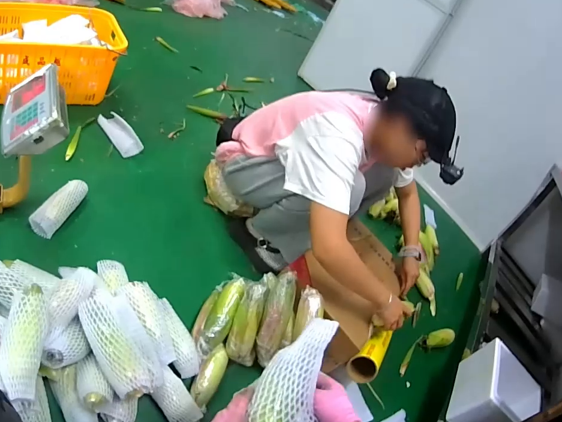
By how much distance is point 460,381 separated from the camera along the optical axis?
3.342 feet

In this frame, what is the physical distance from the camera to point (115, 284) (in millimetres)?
824

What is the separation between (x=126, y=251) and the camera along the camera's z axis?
956mm

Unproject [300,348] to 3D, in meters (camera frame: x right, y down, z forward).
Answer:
(0.037, 0.204, 0.525)

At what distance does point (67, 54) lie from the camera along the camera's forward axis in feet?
3.46

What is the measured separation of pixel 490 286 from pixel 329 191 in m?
1.28

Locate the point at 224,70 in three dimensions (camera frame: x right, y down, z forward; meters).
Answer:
(-0.333, -0.876, 2.165)

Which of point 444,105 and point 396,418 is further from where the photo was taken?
point 396,418

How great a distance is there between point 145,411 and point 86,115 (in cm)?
110.4

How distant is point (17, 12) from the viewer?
3.592ft

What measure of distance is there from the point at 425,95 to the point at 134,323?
0.86 metres

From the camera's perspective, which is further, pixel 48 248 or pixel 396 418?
pixel 396 418

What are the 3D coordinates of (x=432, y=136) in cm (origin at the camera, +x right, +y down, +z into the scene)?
(37.0, -16.4, 81.7)

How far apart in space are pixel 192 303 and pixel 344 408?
55.0 cm

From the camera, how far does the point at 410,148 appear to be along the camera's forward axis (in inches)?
34.40

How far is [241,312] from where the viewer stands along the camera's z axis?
2.762ft

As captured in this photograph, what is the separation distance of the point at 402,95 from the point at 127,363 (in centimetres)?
87.5

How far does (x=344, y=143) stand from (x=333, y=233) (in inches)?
8.40

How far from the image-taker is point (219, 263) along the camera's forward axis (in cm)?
111.0

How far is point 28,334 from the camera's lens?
0.50 metres
